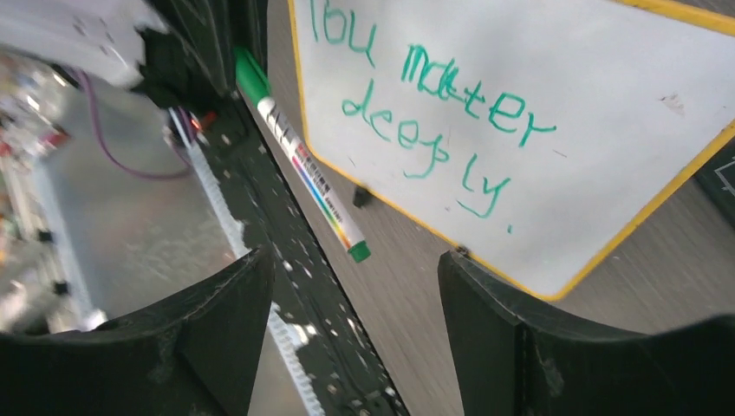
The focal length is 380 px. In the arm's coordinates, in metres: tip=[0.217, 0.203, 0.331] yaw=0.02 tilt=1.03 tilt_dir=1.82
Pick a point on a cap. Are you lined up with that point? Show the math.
Cap: at (358, 251)
Spot straight below the gripper: (454, 257)
Gap right in the image ≈ -0.010 m
Gap up in the image ≈ 0.003 m
Image right, in the arm's axes = (cos(yaw), sin(yaw)) = (cos(0.02), sin(0.02)) = (1.000, 0.020)
Image up, in the arm's axes = (-sin(yaw), cos(yaw)) = (-0.020, 1.000)
Move = gap right × image right + gap up × image up = -0.010 × (1.000, 0.020) + 0.003 × (-0.020, 1.000) = (-0.010, 0.003) m
New position = tip + move = (0.217, 0.203) + (-0.010, 0.003) = (0.207, 0.206) m
Distance to move = √((-0.010)² + 0.003²) = 0.010 m
Lined up (within 0.02 m)? 0.010 < 0.02, so yes
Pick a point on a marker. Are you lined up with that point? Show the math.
Marker: at (249, 73)
Spot straight below the gripper: (454, 257)
Gap right in the image ≈ -0.070 m
Gap up in the image ≈ 0.100 m
Image right, in the arm's axes = (cos(yaw), sin(yaw)) = (cos(0.02), sin(0.02)) = (1.000, 0.020)
Image up, in the arm's axes = (-sin(yaw), cos(yaw)) = (-0.020, 1.000)
Move = gap right × image right + gap up × image up = -0.070 × (1.000, 0.020) + 0.100 × (-0.020, 1.000) = (-0.072, 0.099) m
New position = tip + move = (0.217, 0.203) + (-0.072, 0.099) = (0.145, 0.302) m
Distance to move = √((-0.072)² + 0.099²) = 0.122 m
Lined up (within 0.02 m)? 0.122 ≥ 0.02, so no
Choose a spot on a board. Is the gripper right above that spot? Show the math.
Board: at (522, 116)
Spot straight below the gripper: (454, 257)
Gap right in the image ≈ 0.073 m
Gap up in the image ≈ 0.105 m
Image right, in the arm's axes = (cos(yaw), sin(yaw)) = (cos(0.02), sin(0.02)) = (1.000, 0.020)
Image up, in the arm's axes = (-sin(yaw), cos(yaw)) = (-0.020, 1.000)
Move = gap right × image right + gap up × image up = 0.073 × (1.000, 0.020) + 0.105 × (-0.020, 1.000) = (0.071, 0.106) m
New position = tip + move = (0.217, 0.203) + (0.071, 0.106) = (0.288, 0.309) m
Distance to move = √(0.071² + 0.106²) = 0.128 m
Lined up (within 0.02 m)? 0.128 ≥ 0.02, so no
